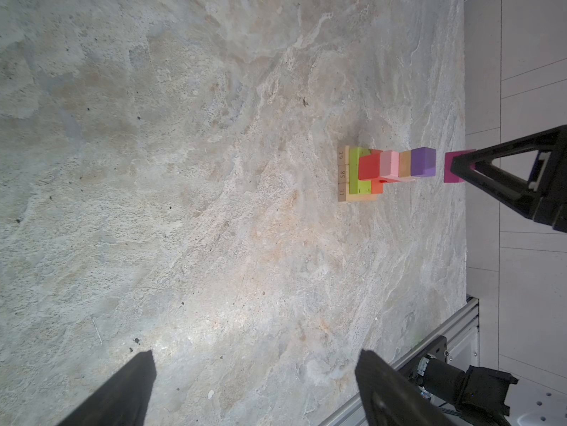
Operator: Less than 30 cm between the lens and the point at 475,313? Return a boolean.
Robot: false
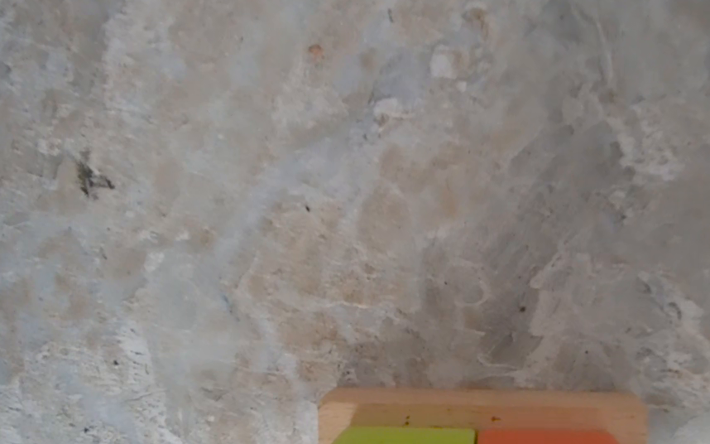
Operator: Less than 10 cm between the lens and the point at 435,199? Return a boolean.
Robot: false
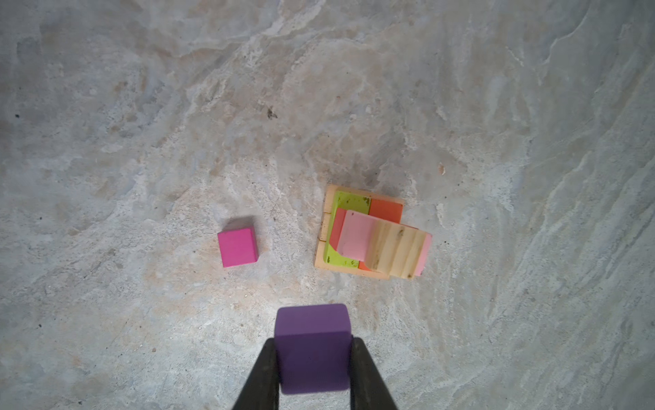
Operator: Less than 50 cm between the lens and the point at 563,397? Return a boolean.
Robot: true
